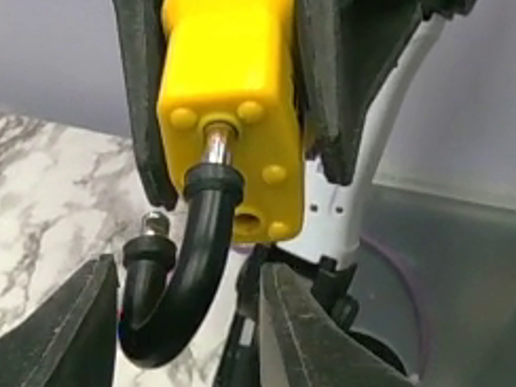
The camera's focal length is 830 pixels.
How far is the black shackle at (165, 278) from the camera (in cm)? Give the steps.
Physical span ≈ 4.3 cm
Opposite edges: (130, 357), (232, 134)
Span in the image = √((232 - 130)² + (357 - 134)²) = 245 px
Distance = focal length × physical span / span in the image = 830 × 4.3 / 245 = 14.6 cm
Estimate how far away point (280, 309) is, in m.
0.118
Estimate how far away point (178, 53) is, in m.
0.156
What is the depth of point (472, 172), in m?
0.904
